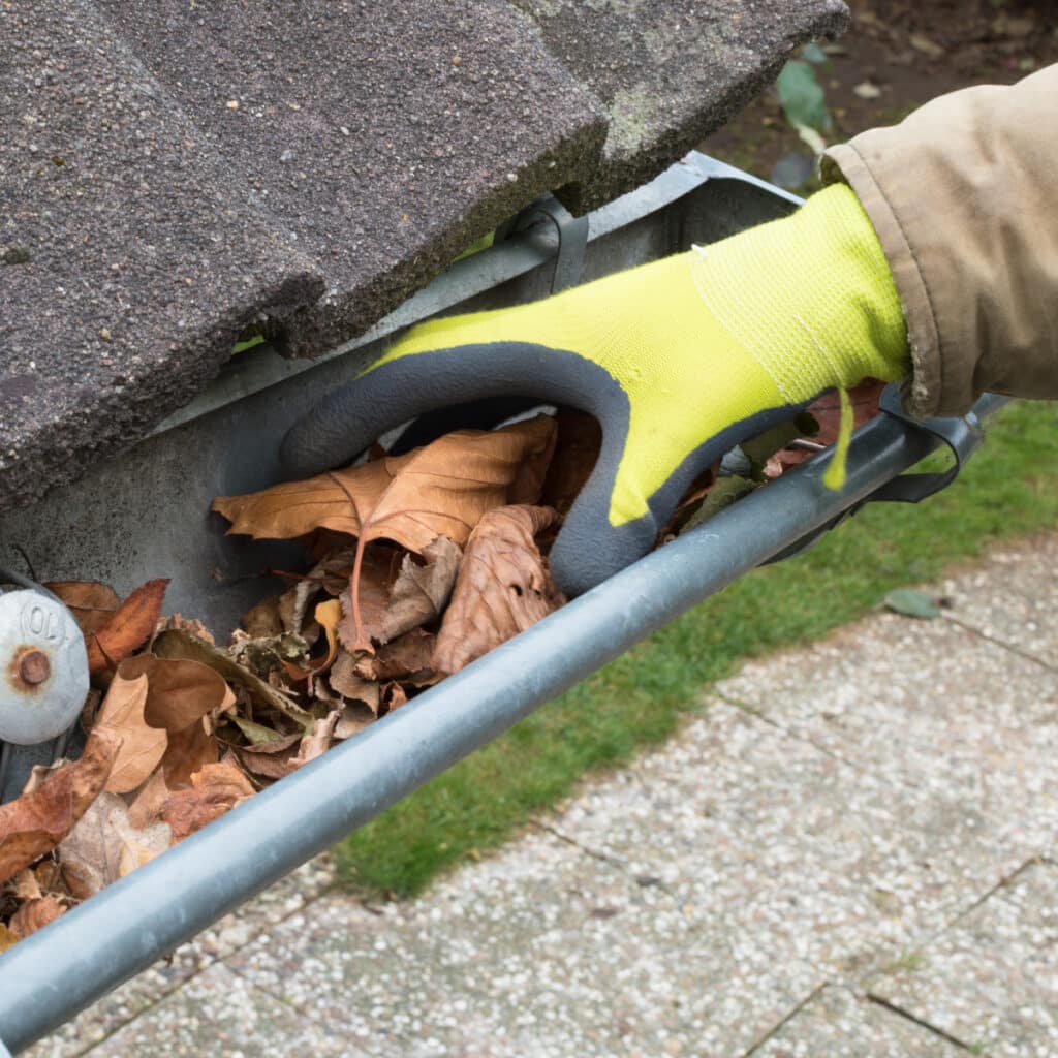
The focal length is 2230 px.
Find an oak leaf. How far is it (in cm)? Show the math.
Location: (400, 489)
Endpoints: (228, 530), (549, 447)
Apparent size = sqrt((549 - 228)**2 + (530 - 447)**2) = 332 px
Real size ~ 11.2 cm
Distance = focal length * real size / apparent size = 2230 * 11.2 / 332 = 75.2 cm
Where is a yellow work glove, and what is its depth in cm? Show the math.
Location: (651, 367)
Endpoints: (287, 465), (896, 296)
Apparent size = sqrt((896 - 287)**2 + (465 - 296)**2) = 632 px
Real size ~ 21.3 cm
Distance = focal length * real size / apparent size = 2230 * 21.3 / 632 = 75.2 cm
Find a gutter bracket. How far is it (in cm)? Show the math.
Location: (908, 484)
Endpoints: (764, 564), (973, 413)
Apparent size = sqrt((973 - 764)**2 + (564 - 413)**2) = 258 px
Real size ~ 9.0 cm
Distance = focal length * real size / apparent size = 2230 * 9.0 / 258 = 77.8 cm
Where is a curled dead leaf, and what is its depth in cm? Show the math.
Location: (496, 587)
Endpoints: (452, 672), (538, 507)
Apparent size = sqrt((538 - 452)**2 + (672 - 507)**2) = 186 px
Real size ~ 6.0 cm
Distance = focal length * real size / apparent size = 2230 * 6.0 / 186 = 71.9 cm
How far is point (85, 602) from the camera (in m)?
0.703
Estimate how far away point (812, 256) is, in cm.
75.1
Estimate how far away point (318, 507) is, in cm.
74.6
